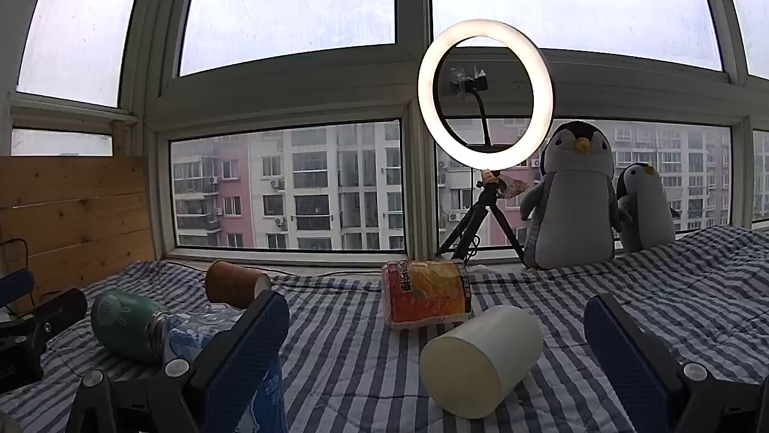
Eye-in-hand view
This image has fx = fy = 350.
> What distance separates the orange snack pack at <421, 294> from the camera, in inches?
15.1 in.
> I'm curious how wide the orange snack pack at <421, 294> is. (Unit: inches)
3.9 in.
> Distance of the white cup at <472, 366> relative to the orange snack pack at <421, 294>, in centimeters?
15.9 cm.
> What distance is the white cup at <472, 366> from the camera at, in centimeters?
22.9 cm.
